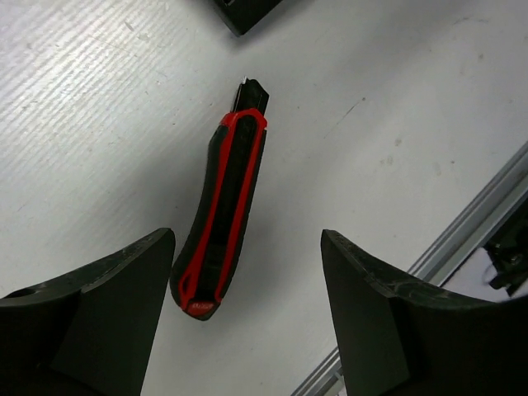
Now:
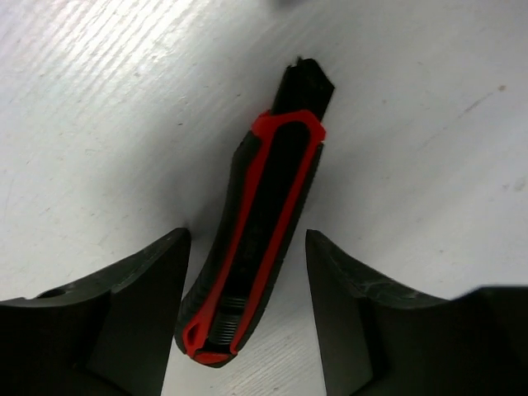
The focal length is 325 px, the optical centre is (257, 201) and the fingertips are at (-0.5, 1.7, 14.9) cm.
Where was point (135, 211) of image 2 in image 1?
[141, 188]
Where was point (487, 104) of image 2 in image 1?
[358, 108]
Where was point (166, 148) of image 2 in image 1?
[164, 140]
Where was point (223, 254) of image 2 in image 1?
[206, 213]
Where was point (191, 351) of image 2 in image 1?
[185, 301]
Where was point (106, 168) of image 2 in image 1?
[122, 156]
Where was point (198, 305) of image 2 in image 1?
[190, 256]
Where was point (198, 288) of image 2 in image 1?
[189, 242]
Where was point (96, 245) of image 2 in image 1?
[109, 217]
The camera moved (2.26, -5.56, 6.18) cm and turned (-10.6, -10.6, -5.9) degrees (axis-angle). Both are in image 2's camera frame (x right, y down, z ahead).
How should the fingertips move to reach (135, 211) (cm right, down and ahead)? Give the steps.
Same point in image 1: (141, 188)
Lens distortion: small
Corrected for the turn = (141, 188) rotated by (10.6, 10.6, 5.9) degrees = (208, 120)
Parallax in y = 120 - 211 = -91 px
Pixels from centre = 120 - 201 = -81 px
Depth = (focal length * move down - pixels from centre * move ahead) / parallax = (325 * (-5.56) - (-81) * 6.18) / (-91) = (-1807 - (-500.58)) / (-91) = -1306.42 / (-91) = 14.4 cm
Right of the camera = (x - centre x) * depth / focal length = (135 - 257) * 14.4 / 325 = -5.4 cm
Down from the camera = (y - centre y) * depth / focal length = (211 - 201) * 14.4 / 325 = 0.4 cm
From the fingertips = (right, down, depth) - fingertips = (-5.4, 0.4, 14.4) - (-0.5, 1.7, 14.9) = (-4.9, -1.3, -0.5) cm
Would closing now pinch that exact spot? maybe
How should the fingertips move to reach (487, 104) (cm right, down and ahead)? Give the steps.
Same point in image 1: (358, 108)
Lens distortion: small
Corrected for the turn = (358, 108) rotated by (10.6, 10.6, 5.9) degrees = (454, 43)
Parallax in y = 43 - 104 = -61 px
Pixels from centre = 43 - 201 = -158 px
Depth = (focal length * move down - pixels from centre * move ahead) / parallax = (325 * (-5.56) - (-158) * 6.18) / (-61) = (-1807 - (-976.44)) / (-61) = -830.56 / (-61) = 13.6 cm
Right of the camera: about 9.8 cm
Down from the camera: about -4.1 cm
From the fingertips = (right, down, depth) - fingertips = (9.8, -4.1, 13.6) - (-0.5, 1.7, 14.9) = (10.3, -5.8, -1.3) cm
Would closing now pinch that exact spot? no
